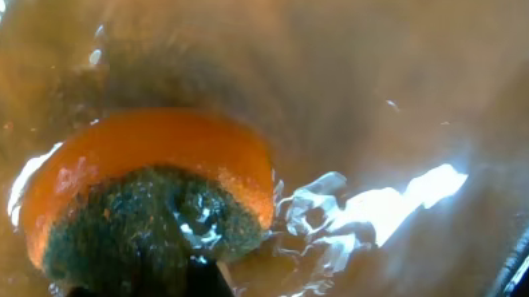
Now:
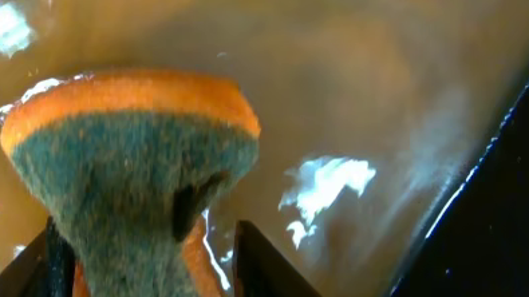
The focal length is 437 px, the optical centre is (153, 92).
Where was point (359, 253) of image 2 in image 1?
out of view
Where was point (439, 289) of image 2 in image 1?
out of view
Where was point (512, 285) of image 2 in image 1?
out of view
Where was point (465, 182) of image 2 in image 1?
out of view
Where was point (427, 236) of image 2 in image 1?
out of view
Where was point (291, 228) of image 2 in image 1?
out of view
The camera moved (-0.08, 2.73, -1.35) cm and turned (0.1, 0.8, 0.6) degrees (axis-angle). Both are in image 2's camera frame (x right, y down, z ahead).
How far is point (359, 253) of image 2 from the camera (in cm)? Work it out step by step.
In image 1: out of view, so can't triangulate
Estimated depth ≈ 13.0 cm
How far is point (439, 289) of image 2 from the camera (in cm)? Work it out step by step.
In image 1: out of view, so can't triangulate
Estimated depth ≈ 12.2 cm
